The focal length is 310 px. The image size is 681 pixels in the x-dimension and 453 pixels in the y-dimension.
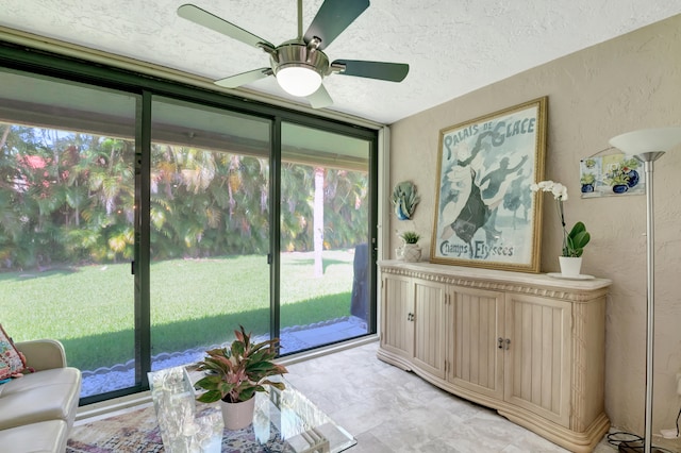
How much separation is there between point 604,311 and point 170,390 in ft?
9.15

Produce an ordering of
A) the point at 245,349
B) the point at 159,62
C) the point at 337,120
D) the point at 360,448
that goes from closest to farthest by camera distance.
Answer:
the point at 245,349 → the point at 360,448 → the point at 159,62 → the point at 337,120

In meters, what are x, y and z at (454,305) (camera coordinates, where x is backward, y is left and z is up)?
(-2.42, -0.90, -0.62)

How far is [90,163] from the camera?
228cm

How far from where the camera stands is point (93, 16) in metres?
1.85

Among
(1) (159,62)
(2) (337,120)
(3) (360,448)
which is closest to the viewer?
(3) (360,448)

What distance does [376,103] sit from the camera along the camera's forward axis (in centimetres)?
308

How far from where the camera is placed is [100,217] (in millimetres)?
2307

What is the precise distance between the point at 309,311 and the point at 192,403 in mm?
1752

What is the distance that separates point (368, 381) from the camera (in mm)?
2670

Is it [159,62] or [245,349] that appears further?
[159,62]

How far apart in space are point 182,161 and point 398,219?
7.54 ft

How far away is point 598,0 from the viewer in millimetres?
1682

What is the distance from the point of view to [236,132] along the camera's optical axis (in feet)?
9.53

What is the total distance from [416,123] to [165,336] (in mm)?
3182

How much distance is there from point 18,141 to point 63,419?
1821 mm

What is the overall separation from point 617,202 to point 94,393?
12.8 feet

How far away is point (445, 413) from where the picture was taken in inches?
86.7

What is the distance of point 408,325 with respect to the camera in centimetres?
283

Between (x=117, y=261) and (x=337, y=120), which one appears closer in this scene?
(x=117, y=261)

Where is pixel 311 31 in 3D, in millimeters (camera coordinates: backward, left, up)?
(-1305, 124, 828)

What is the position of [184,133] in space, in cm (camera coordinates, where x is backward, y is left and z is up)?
(-266, 135, 81)

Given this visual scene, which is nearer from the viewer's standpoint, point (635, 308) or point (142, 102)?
point (635, 308)
